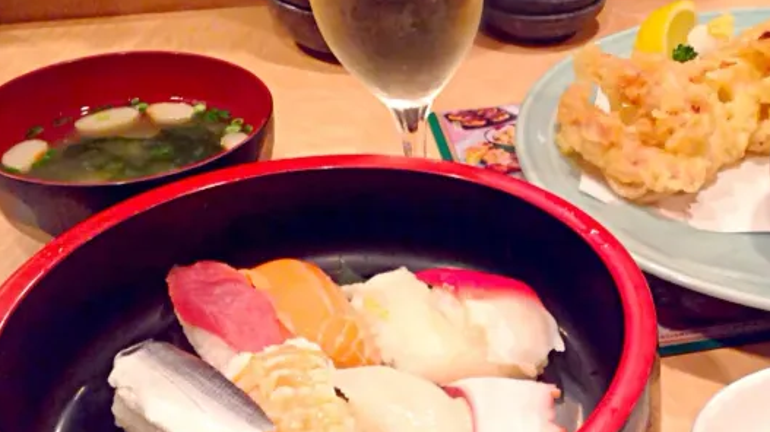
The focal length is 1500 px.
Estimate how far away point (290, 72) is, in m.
0.729
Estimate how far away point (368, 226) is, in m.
0.536
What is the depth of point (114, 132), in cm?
60.0
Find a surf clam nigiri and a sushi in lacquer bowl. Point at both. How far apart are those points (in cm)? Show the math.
Surf clam nigiri: at (456, 324), depth ≈ 48.9 cm
Sushi in lacquer bowl: at (310, 425), depth ≈ 44.5 cm
Offset in the image plane ≈ 4.9 cm
Depth offset = 48.9 - 44.5 = 4.4 cm
Total distance = √(offset in the image plane² + depth offset²) = √(4.9² + 4.4²) = 6.6 cm
